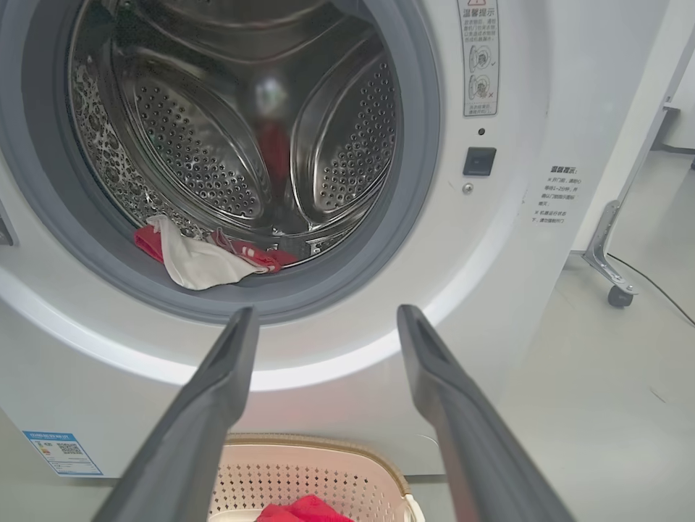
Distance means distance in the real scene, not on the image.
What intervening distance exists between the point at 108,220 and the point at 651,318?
4.235 feet

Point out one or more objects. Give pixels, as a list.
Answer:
- drum (234, 123)

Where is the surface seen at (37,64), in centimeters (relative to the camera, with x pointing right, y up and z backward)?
(-23.0, 14.7, -24.3)

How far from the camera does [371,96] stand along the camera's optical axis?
0.600 metres

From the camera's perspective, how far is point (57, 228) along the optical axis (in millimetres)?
289

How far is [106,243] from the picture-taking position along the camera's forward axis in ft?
1.031

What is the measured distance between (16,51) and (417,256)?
1.124ft

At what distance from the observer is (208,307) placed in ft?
1.184

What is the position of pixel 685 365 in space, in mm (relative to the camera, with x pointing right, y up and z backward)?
(812, -249, -857)

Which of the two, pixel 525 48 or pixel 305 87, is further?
pixel 305 87

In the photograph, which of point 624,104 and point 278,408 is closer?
point 624,104

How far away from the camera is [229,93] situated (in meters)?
0.566

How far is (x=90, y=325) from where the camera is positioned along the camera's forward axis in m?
0.349

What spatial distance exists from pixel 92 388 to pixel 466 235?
42.6 cm

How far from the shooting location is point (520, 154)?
0.285m

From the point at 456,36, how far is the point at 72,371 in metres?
0.473

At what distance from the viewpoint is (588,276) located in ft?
3.764
